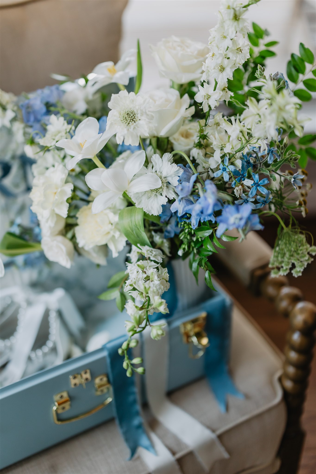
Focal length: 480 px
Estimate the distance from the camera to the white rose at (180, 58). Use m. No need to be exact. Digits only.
0.55
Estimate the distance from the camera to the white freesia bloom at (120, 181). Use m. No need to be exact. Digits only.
0.50
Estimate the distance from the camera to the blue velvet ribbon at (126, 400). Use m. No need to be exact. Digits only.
0.68
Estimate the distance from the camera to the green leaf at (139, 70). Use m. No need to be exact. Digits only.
0.60
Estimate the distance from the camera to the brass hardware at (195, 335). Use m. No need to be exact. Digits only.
0.71
